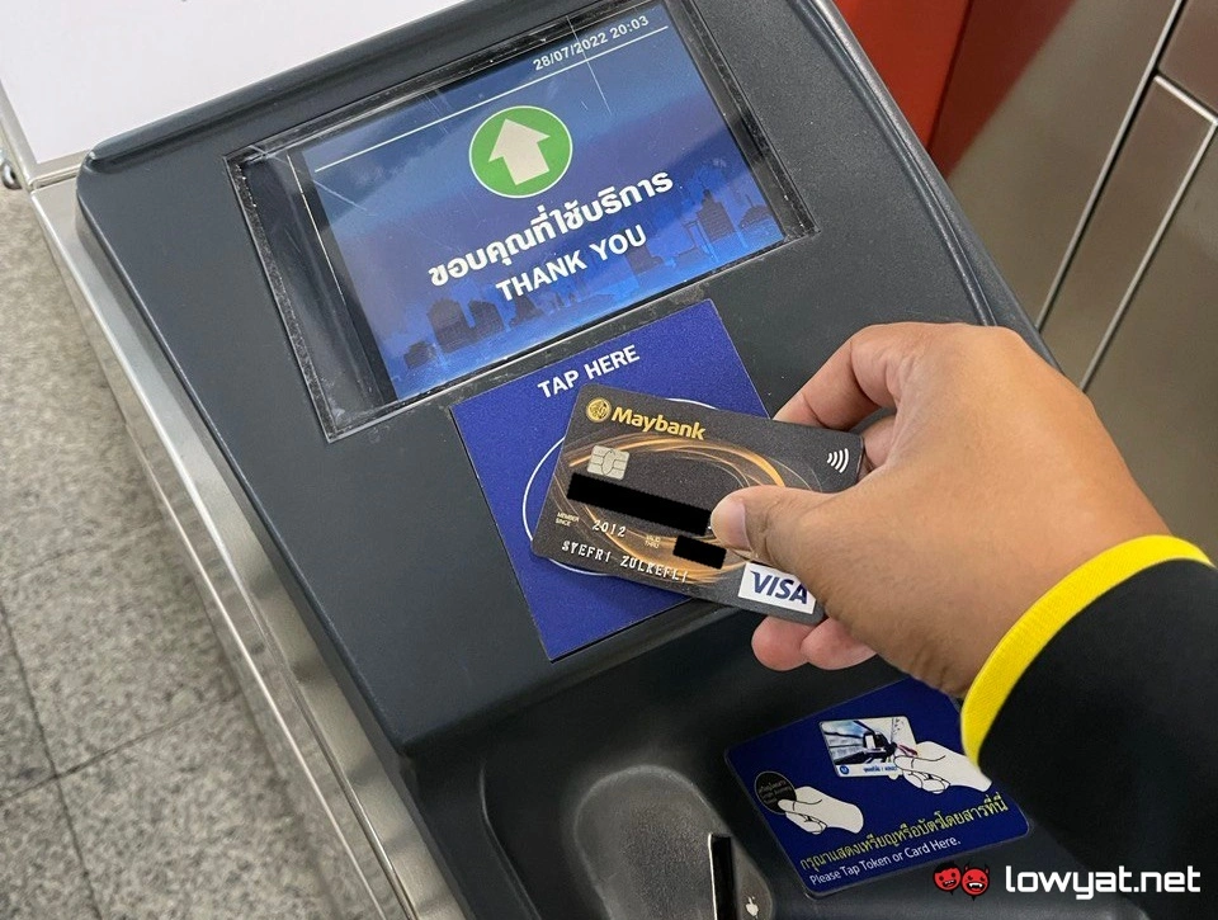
Tip to tip, the black credit card at pixel (675, 494) measures about 9 centimeters.
In this image, the depth of the black credit card at pixel (675, 494) is roughly 52 centimeters.
